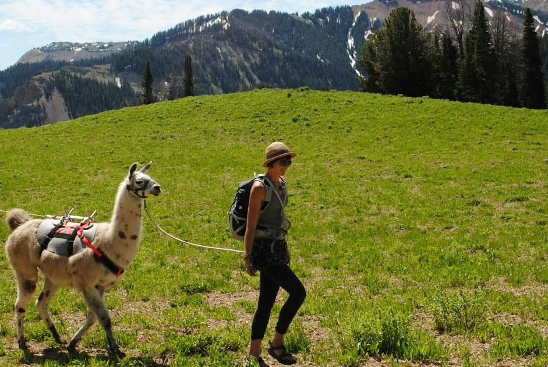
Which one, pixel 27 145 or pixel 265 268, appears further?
pixel 27 145

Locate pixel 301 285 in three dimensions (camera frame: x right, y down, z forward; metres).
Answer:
(0.38, 1.42, 7.23)

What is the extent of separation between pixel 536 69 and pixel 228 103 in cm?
5414

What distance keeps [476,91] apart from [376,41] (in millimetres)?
14821

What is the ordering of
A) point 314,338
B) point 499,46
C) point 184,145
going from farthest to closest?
point 499,46 → point 184,145 → point 314,338

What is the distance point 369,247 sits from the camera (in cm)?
1522

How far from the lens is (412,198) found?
70.6 feet

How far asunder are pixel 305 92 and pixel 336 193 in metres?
25.0

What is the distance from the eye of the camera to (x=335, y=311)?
33.5 feet

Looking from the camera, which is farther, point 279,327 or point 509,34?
point 509,34

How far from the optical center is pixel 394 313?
9.35 meters

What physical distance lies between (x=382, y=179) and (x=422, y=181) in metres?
1.91

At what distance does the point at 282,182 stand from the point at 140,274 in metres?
6.98

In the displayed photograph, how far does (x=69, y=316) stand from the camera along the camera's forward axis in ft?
34.2

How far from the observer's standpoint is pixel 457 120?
36.8m

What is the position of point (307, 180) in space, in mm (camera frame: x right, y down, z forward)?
(1641, -176, 25654)

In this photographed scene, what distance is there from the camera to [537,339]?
8028 mm

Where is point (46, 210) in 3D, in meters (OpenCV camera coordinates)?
(-9.36, 1.08, 20.78)

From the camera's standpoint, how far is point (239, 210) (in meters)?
7.40

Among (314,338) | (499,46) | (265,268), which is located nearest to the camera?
(265,268)

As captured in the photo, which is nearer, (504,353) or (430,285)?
(504,353)

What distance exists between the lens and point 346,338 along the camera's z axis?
8.58m

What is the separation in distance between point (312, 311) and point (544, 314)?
13.8 feet
